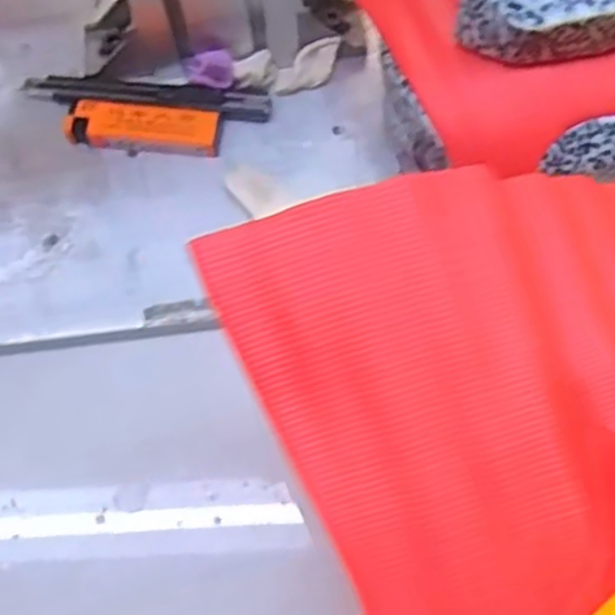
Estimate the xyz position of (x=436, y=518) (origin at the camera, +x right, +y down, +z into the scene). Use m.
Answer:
(0.031, 0.051, 0.185)

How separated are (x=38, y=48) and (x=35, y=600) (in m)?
0.297

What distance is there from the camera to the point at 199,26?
398mm

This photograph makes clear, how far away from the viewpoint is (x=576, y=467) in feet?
0.630

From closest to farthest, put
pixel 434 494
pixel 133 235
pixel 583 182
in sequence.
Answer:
pixel 434 494 → pixel 583 182 → pixel 133 235

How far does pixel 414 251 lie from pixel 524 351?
3.9 cm

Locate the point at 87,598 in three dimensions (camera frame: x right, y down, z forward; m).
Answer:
(-0.098, 0.130, 0.345)

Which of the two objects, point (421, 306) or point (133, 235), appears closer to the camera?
point (421, 306)

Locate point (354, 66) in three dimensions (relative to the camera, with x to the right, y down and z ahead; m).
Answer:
(0.026, -0.133, 0.422)

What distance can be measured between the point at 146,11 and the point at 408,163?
150mm

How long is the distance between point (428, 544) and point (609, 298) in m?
0.094

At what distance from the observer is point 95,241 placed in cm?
39.4

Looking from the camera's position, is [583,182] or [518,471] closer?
[518,471]

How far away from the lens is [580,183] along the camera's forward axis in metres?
0.236

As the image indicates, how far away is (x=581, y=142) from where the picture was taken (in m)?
0.320

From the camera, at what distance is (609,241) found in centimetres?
23.4

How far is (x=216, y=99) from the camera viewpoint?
0.411 m

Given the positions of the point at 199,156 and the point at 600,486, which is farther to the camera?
the point at 199,156

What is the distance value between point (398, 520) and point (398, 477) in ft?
0.034

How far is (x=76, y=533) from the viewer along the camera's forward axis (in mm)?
351

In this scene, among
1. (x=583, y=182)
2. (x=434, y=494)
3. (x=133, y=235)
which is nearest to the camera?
(x=434, y=494)

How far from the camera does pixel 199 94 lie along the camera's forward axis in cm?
41.3

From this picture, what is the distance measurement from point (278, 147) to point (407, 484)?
0.261 metres
